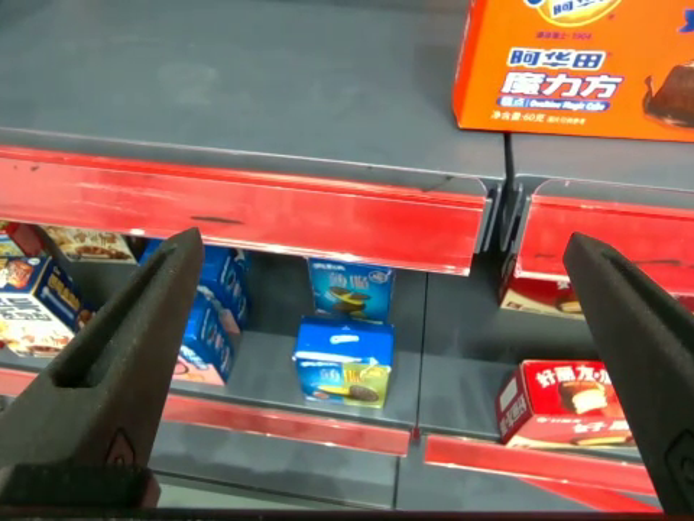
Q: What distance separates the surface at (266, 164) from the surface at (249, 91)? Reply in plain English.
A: Best guess: 54mm.
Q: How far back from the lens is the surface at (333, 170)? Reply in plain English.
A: Looks like 226mm.
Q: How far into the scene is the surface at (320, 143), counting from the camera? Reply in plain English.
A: That's 232mm.
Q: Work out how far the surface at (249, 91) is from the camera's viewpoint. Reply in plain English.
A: The camera is 256mm from the surface at (249, 91).
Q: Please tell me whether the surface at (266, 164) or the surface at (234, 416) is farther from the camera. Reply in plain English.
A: The surface at (234, 416) is the more distant one.
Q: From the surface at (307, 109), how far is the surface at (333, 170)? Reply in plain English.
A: Roughly 44mm.
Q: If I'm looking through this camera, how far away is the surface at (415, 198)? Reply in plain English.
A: Close to 220mm.
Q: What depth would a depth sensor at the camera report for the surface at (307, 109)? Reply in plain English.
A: It's 247mm away.
